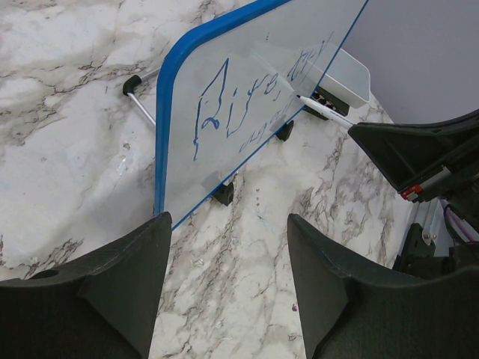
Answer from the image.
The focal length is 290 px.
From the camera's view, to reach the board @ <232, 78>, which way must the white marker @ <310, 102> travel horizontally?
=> left
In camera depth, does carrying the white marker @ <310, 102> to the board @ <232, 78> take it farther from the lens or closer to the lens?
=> closer
